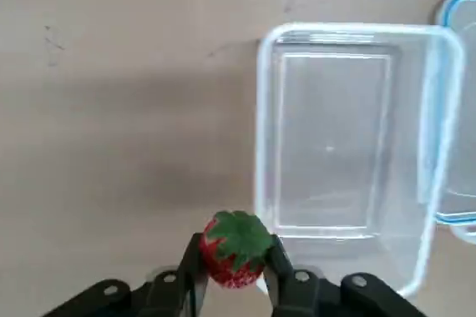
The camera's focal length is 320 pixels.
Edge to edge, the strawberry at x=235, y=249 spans 0.028 m.
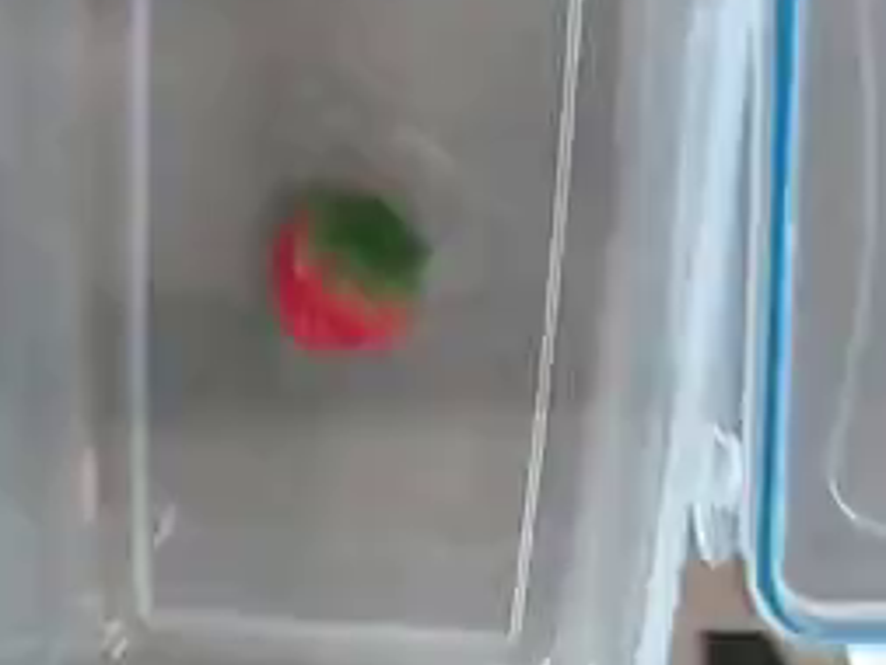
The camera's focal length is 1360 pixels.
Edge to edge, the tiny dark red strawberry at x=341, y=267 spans 0.033 m.
